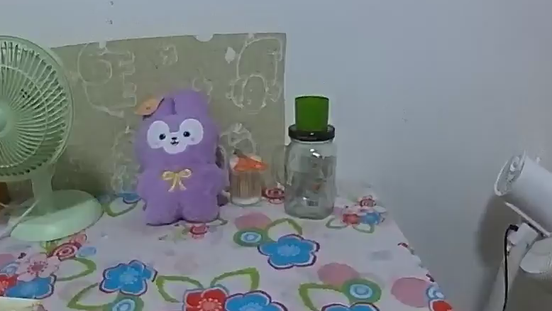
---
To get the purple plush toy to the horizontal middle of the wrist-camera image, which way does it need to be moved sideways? right
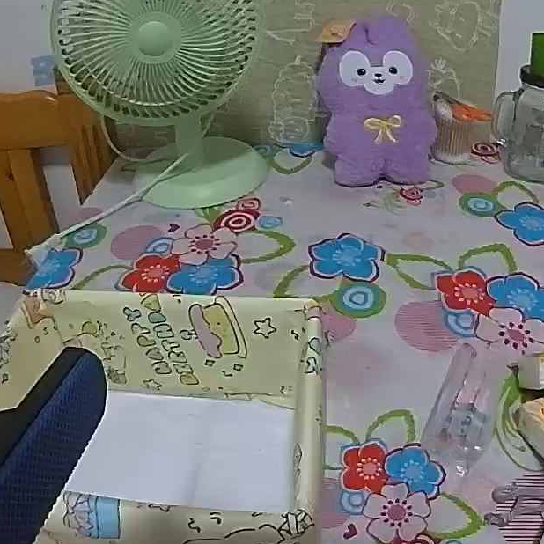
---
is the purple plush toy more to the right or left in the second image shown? right
